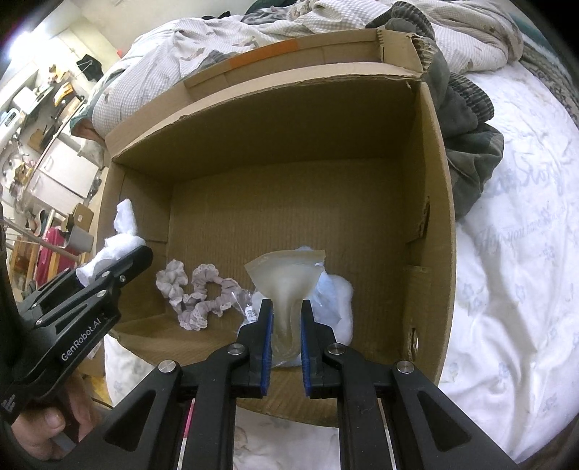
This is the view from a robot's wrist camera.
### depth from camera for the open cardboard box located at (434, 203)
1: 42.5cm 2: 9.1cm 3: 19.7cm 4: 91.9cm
2

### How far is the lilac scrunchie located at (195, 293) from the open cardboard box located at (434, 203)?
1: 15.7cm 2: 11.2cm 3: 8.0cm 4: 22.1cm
4

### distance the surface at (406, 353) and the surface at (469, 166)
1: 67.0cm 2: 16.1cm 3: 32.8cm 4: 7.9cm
2

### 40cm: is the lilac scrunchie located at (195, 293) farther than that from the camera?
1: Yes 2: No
2

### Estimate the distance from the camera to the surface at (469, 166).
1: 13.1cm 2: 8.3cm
1

